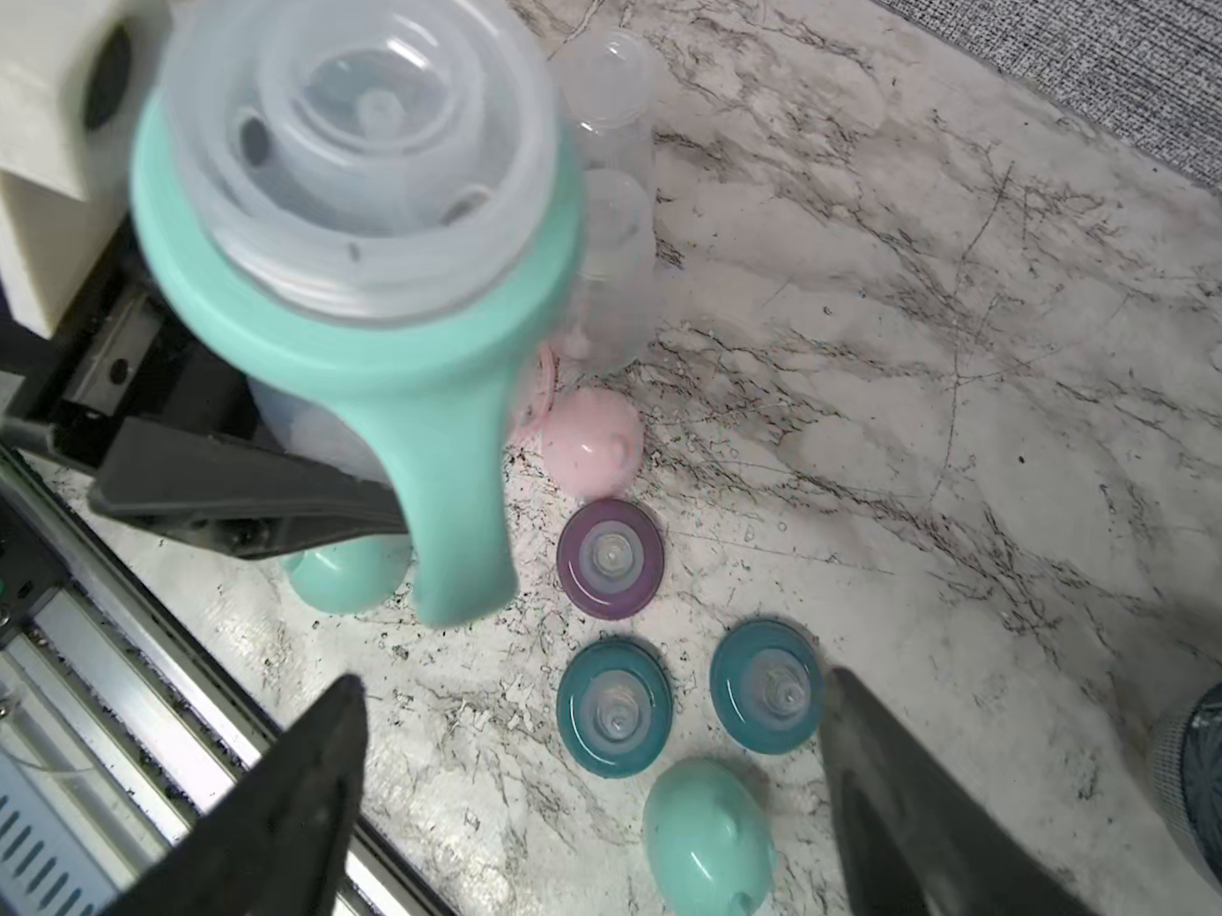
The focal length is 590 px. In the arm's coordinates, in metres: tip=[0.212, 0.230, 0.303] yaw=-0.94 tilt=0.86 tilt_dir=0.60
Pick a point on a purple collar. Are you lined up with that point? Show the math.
Purple collar: pixel (610, 559)
Going straight down, the gripper lands at: (585, 656)
Error right in the image ≈ 0.014 m
Error up in the image ≈ 0.050 m
Image right, in the arm's axes = (cos(yaw), sin(yaw)) = (cos(-0.94), sin(-0.94)) = (0.590, -0.808)
Image up, in the arm's axes = (-sin(yaw), cos(yaw)) = (0.808, 0.590)
Move = error right × image right + error up × image up = 0.014 × (0.590, -0.808) + 0.050 × (0.808, 0.590) = (0.049, 0.018) m
Goal = tip + move = (0.212, 0.230) + (0.049, 0.018) = (0.261, 0.248) m
Distance to move = √(0.049² + 0.018²) = 0.052 m
Lined up (within 0.02 m)? 0.052 ≥ 0.02, so no
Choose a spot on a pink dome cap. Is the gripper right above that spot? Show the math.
Pink dome cap: pixel (590, 442)
Going straight down, the gripper lands at: (585, 656)
Error right in the image ≈ 0.002 m
Error up in the image ≈ 0.111 m
Image right, in the arm's axes = (cos(yaw), sin(yaw)) = (cos(-0.94), sin(-0.94)) = (0.590, -0.808)
Image up, in the arm's axes = (-sin(yaw), cos(yaw)) = (0.808, 0.590)
Move = error right × image right + error up × image up = 0.002 × (0.590, -0.808) + 0.111 × (0.808, 0.590) = (0.091, 0.064) m
Goal = tip + move = (0.212, 0.230) + (0.091, 0.064) = (0.303, 0.294) m
Distance to move = √(0.091² + 0.064²) = 0.111 m
Lined up (within 0.02 m)? 0.111 ≥ 0.02, so no
